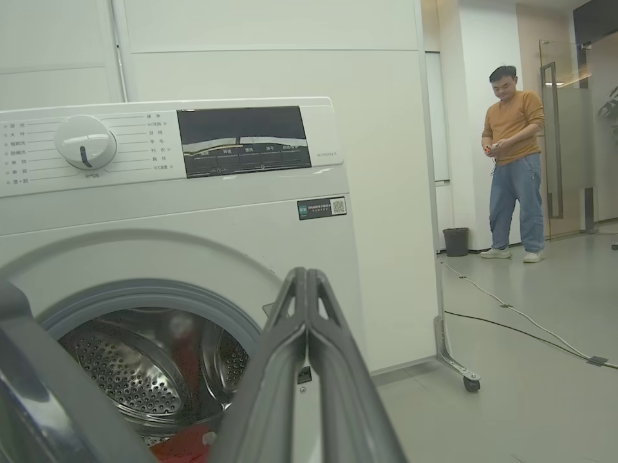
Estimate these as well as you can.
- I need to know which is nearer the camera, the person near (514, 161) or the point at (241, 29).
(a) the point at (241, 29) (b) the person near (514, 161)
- a
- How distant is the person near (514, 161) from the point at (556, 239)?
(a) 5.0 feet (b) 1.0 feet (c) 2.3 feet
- a
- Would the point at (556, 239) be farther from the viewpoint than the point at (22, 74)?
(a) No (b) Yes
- b
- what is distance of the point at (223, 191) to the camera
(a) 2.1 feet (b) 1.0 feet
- b
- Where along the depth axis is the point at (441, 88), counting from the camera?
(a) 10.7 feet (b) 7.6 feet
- a
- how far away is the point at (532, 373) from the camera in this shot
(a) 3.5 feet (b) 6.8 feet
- a
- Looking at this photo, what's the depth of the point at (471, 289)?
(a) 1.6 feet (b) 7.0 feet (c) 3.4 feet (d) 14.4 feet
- b
